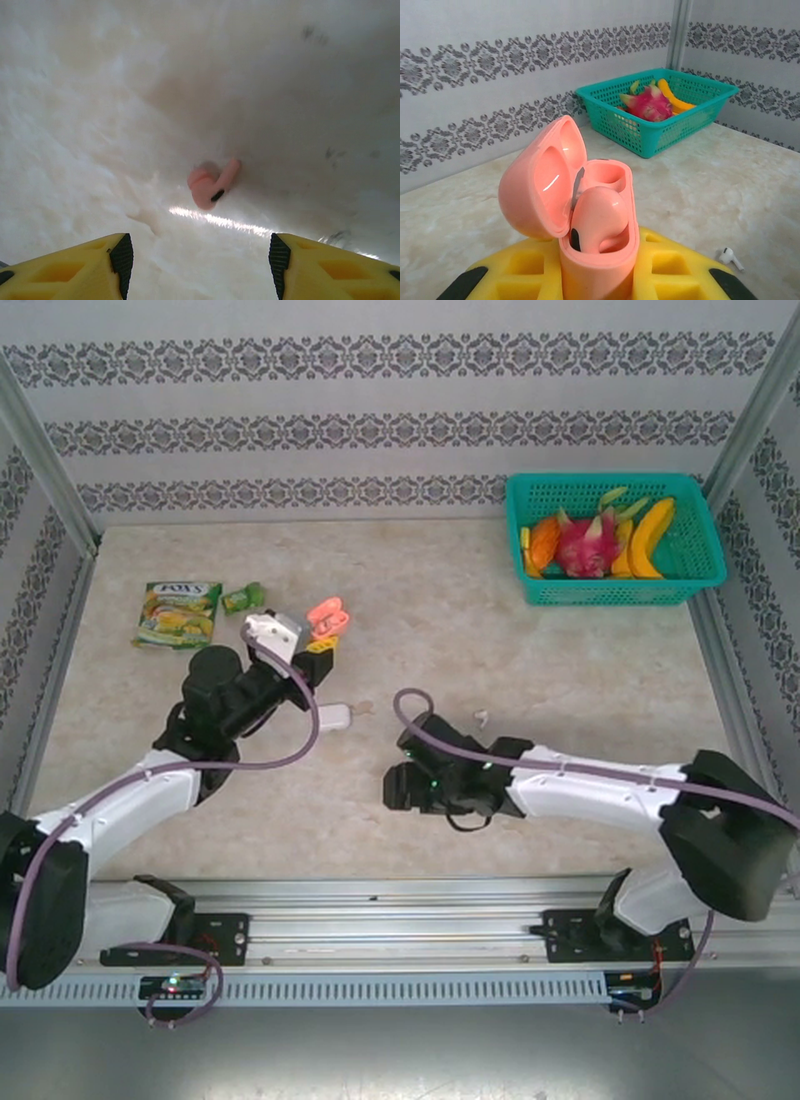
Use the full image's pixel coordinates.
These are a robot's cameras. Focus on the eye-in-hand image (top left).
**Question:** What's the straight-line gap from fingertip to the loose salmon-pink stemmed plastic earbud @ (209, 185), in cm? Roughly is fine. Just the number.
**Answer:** 5

